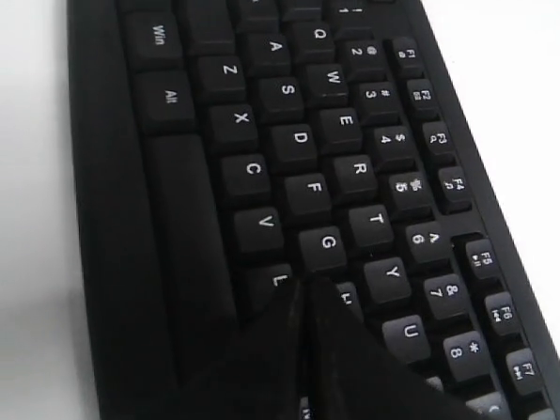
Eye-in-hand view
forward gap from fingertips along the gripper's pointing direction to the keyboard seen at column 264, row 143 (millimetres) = 56
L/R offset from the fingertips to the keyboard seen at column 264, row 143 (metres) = left by 0.013
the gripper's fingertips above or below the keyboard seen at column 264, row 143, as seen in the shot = below
